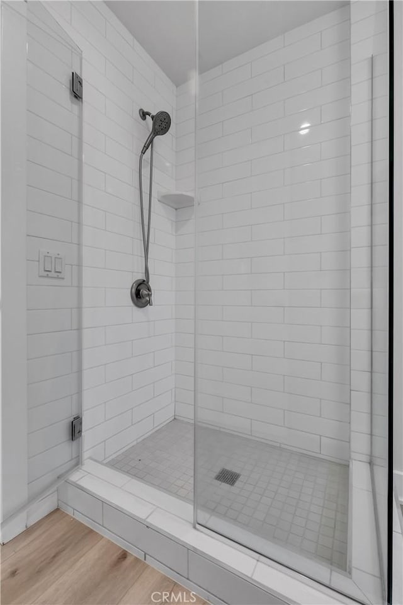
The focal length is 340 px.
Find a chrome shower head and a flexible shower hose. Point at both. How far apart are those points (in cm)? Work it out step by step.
Chrome shower head: pixel (157, 126), depth ≈ 174.6 cm
Flexible shower hose: pixel (142, 208), depth ≈ 179.5 cm
Gap across the image ≈ 41.9 cm
Depth gap = 179.5 - 174.6 = 4.9 cm
Distance = √(gap across the image² + depth gap²) = √(41.9² + 4.9²) = 42.2 cm
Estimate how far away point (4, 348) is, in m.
1.196
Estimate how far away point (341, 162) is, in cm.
108.8
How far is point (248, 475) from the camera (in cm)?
112.6
